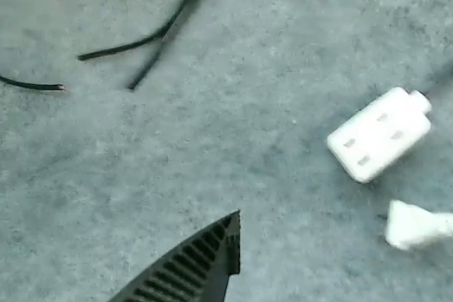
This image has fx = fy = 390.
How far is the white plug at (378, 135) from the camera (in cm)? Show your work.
Real size ≈ 5.7 cm
Opposite edges: (342, 164), (426, 98)
Size in the image = √((426 - 342)² + (164 - 98)²) = 107 px
Depth = focal length × real size / size in the image = 390 × 5.7 / 107 = 20.8 cm
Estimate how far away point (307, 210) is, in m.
0.233
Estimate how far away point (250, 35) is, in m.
0.233
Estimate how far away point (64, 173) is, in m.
0.258
